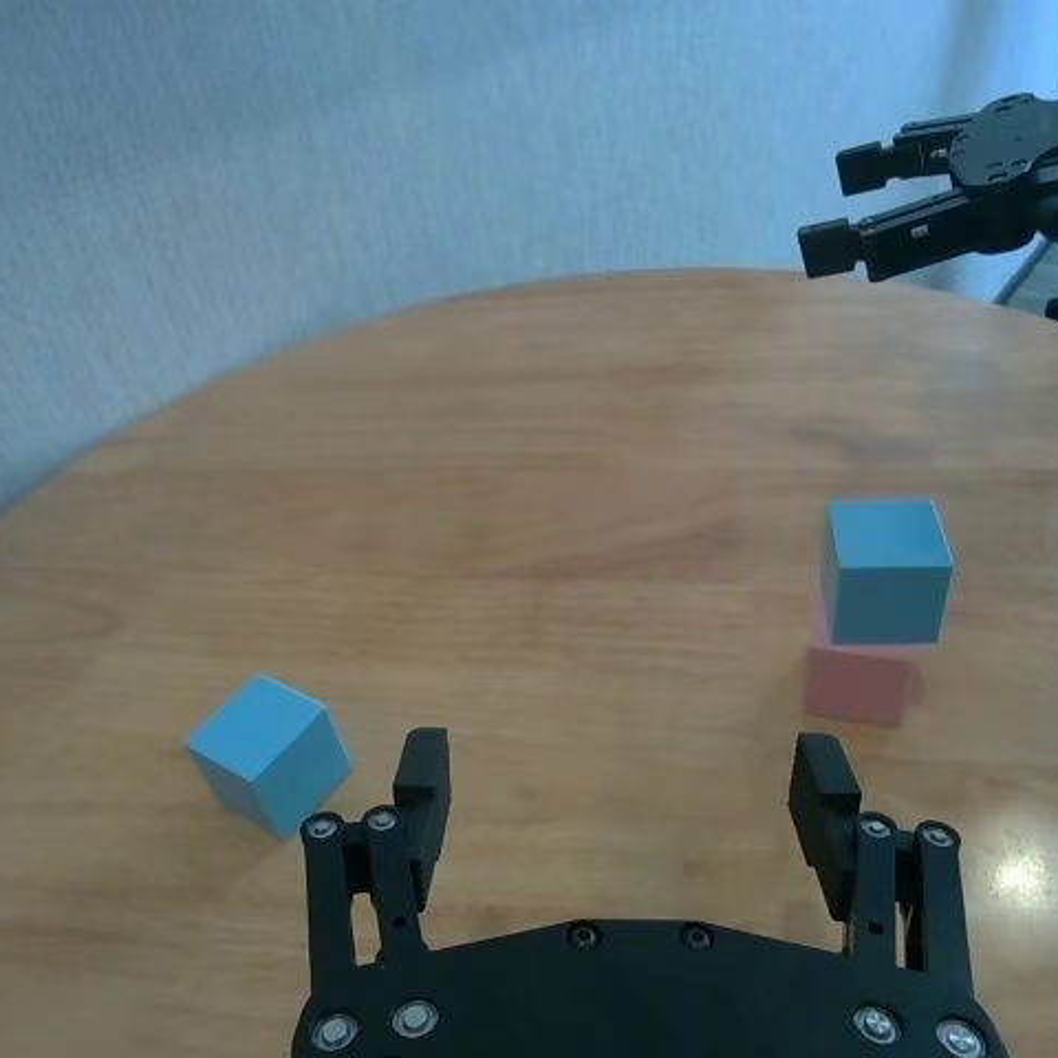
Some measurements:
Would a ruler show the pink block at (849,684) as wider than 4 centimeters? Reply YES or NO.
NO
